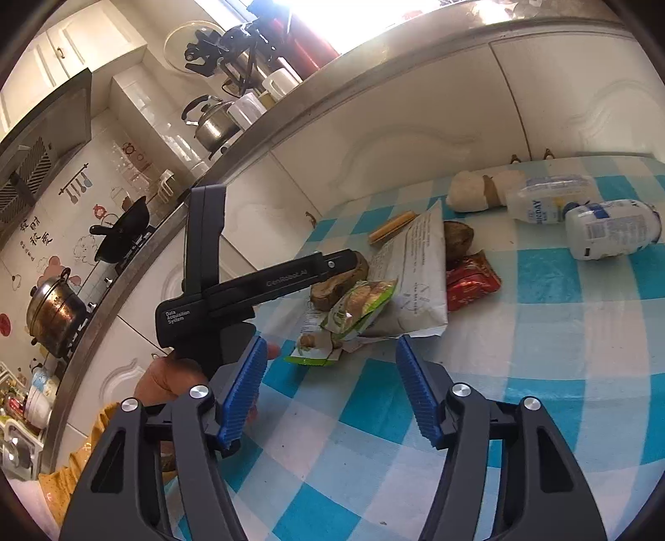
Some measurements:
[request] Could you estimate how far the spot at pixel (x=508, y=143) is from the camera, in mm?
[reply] 243 millimeters
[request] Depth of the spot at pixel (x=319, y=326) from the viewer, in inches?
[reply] 9.0 inches
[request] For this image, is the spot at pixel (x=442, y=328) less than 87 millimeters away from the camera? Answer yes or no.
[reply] No
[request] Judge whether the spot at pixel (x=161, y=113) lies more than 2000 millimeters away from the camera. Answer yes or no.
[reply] No
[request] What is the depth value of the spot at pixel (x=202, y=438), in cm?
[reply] 5.2 centimeters
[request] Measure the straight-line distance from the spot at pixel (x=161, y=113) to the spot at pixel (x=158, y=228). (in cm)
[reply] 67.4 centimeters
